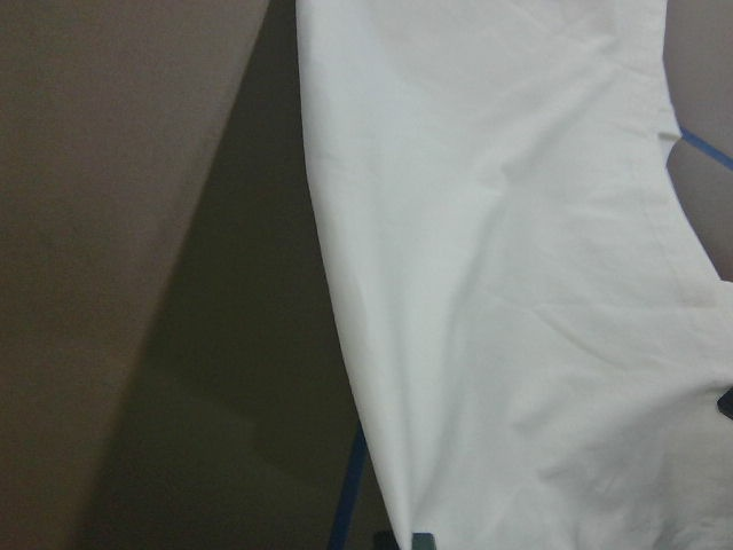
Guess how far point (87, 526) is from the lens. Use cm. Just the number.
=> 24.1
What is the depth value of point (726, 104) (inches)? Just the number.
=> 19.0
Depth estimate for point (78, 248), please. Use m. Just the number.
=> 0.244
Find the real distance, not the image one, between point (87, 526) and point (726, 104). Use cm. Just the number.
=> 58.2
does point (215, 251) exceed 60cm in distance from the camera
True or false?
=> False
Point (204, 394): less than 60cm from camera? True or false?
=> True
